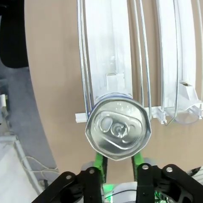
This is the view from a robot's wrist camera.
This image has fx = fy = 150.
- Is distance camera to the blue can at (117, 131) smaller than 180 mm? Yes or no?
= Yes
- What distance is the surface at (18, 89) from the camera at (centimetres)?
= 119.8
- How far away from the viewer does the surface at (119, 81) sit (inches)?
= 9.3
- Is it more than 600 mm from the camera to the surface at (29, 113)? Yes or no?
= Yes
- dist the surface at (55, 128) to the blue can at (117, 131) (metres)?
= 0.193
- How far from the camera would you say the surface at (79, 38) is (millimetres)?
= 224
